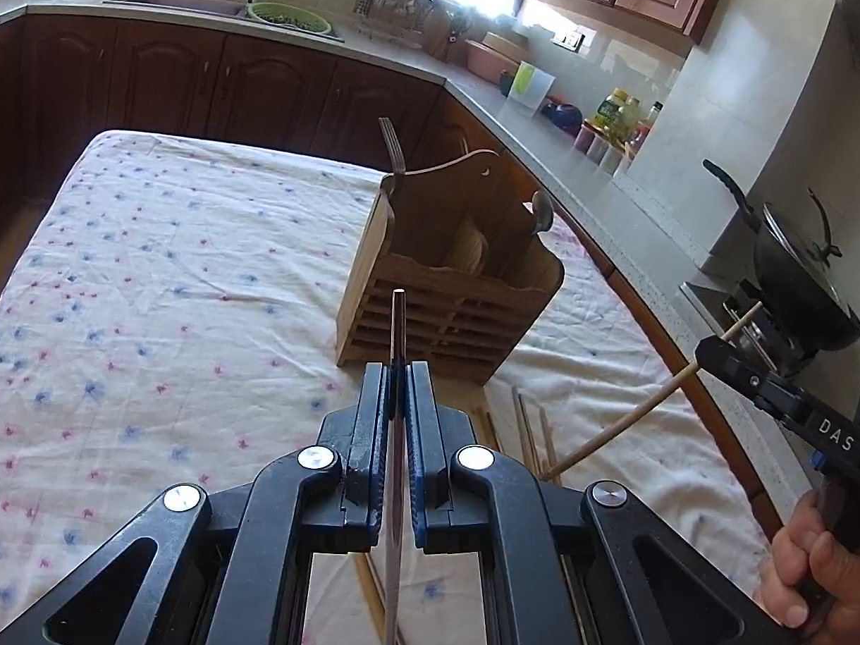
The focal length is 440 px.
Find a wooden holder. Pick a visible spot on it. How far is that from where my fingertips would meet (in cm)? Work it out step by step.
Where the fingertips would meet: at (390, 377), depth ≈ 13.1 cm
Wooden holder: at (448, 288), depth ≈ 30.6 cm
Ahead = object depth − fingertip depth = 30.6 − 13.1 = 17.5 cm
Right of the fingertips ≈ 4.1 cm
Down from the fingertips ≈ -1.8 cm
Straight-line distance = √(ahead² + right² + down²) = √(17.5² + 4.1² + (-1.8)²) = 18.1 cm
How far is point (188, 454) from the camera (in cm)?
23.7
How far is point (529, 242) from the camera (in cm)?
35.2
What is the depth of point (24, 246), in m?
1.053
